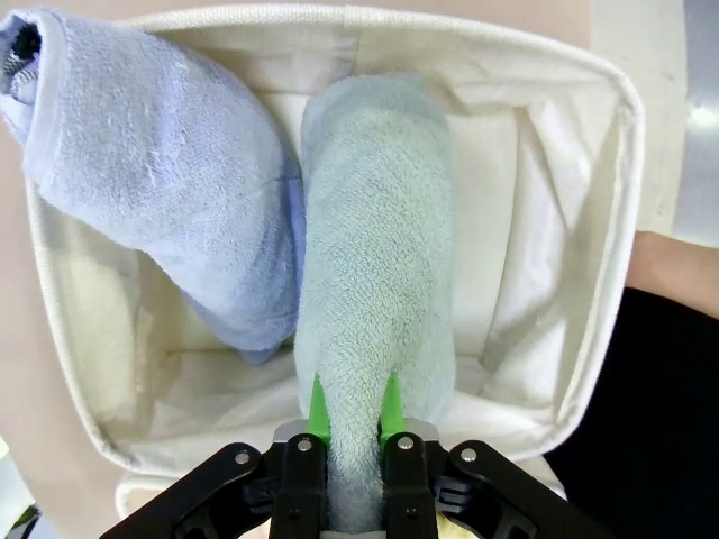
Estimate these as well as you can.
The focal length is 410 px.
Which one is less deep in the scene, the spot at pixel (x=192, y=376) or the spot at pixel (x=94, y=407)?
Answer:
Looks like the spot at pixel (x=94, y=407).
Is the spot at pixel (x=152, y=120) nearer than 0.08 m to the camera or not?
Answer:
no
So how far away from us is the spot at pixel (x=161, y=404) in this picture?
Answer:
Around 0.229 m.
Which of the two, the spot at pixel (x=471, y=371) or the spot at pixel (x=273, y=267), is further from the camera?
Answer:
the spot at pixel (x=471, y=371)
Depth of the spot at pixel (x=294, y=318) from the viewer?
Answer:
Roughly 0.253 m.
